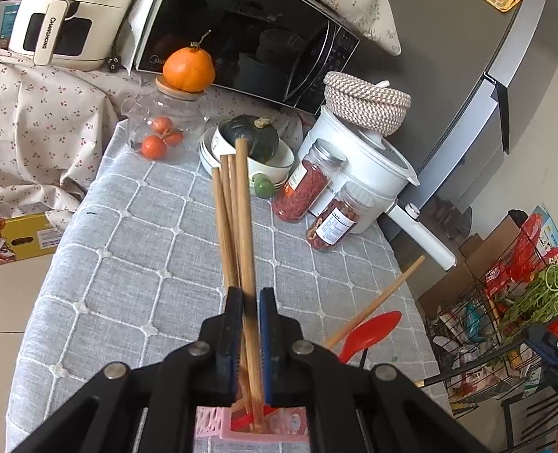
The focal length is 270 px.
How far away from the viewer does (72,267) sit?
216 millimetres

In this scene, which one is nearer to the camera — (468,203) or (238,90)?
(238,90)

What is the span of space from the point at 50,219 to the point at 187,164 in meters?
0.322

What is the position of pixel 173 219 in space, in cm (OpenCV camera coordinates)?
(-13.9, -1.0, 33.7)

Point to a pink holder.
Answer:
(216, 428)

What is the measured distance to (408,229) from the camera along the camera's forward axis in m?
0.518

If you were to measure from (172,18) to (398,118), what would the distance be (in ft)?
1.384

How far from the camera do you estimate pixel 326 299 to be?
0.381 m

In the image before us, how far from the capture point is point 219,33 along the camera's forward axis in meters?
0.383

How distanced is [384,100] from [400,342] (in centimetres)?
40.3

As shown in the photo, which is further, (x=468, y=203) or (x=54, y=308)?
(x=468, y=203)

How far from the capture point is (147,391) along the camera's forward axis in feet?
0.198

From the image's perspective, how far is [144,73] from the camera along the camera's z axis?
1.240 ft

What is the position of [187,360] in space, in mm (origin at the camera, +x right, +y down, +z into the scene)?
(-26, 40, 69)

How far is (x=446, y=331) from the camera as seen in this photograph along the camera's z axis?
1.943ft

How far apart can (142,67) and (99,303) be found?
1.255 ft

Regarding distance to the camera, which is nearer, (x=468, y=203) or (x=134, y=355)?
(x=134, y=355)

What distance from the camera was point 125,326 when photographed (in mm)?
213
